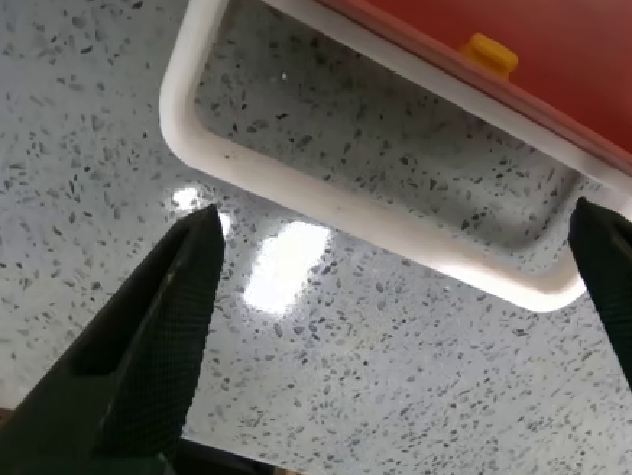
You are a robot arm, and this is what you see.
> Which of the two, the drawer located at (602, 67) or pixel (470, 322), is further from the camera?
Pixel (470, 322).
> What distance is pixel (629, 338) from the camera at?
About 9.0 centimetres.
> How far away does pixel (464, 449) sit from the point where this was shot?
About 21.9 centimetres.
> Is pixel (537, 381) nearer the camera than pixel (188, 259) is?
No.
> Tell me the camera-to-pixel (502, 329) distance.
About 19.7 centimetres.
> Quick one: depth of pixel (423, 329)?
About 19.4 centimetres.
